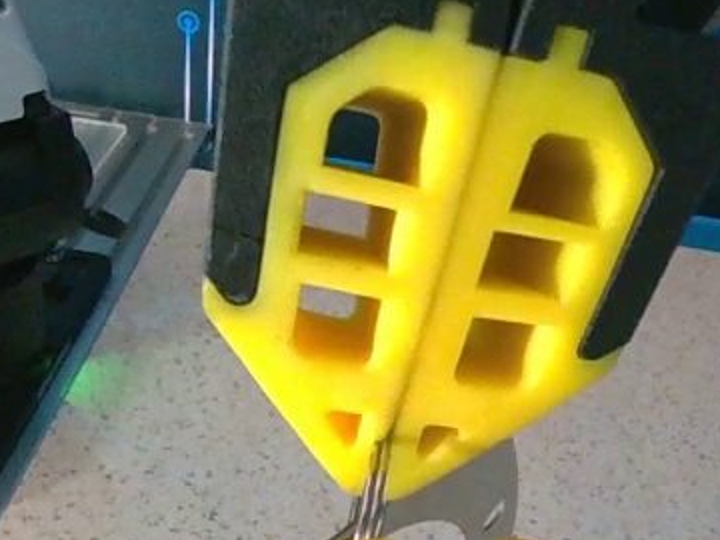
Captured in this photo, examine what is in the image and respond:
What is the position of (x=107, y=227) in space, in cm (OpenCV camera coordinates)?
(-13.8, -2.4, 44.6)

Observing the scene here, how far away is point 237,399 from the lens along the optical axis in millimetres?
424

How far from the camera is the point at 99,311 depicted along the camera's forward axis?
0.469 m

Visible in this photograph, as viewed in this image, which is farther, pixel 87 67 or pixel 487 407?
pixel 87 67

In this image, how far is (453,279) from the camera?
0.087m

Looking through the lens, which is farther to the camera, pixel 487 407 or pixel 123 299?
pixel 123 299

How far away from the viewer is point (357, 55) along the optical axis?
7.5 centimetres

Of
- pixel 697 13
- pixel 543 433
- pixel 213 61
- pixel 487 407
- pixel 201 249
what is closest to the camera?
pixel 697 13

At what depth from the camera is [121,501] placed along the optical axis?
1.186 feet

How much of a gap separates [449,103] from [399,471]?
0.162 feet

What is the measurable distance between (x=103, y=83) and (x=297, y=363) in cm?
63.8

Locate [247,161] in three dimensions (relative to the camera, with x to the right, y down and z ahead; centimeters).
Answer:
(-1.1, -1.1, 8.0)

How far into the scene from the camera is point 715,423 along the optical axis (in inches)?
17.83

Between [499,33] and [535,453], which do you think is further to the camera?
[535,453]

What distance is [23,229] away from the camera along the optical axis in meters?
0.341

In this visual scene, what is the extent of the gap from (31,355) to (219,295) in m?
0.349

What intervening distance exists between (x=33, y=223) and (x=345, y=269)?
0.957ft

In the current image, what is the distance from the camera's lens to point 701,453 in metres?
0.431

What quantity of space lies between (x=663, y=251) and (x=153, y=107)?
2.120 ft

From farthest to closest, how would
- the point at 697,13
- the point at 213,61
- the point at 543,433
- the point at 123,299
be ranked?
the point at 213,61
the point at 123,299
the point at 543,433
the point at 697,13

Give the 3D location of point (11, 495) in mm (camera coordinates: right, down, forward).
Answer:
(-154, 100, 359)

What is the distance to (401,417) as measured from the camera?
97mm
